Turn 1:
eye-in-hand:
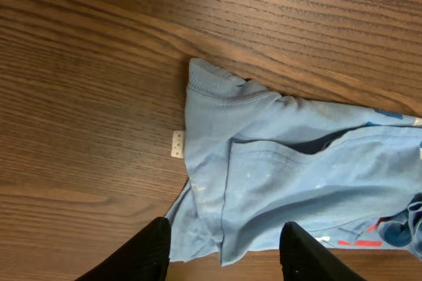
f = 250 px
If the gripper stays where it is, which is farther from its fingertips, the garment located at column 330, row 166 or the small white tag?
The garment.

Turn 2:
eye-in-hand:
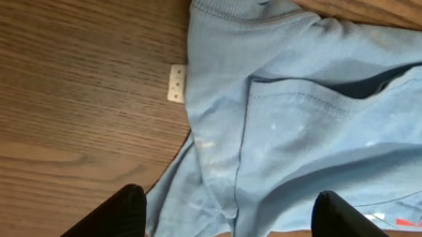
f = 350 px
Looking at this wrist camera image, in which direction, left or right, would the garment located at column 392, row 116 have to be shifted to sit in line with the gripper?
Left.

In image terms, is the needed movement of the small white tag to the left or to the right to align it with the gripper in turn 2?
Right.

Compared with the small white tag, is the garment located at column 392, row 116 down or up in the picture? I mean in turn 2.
Down.

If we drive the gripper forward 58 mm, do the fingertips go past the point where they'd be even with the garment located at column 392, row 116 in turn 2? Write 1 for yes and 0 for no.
0

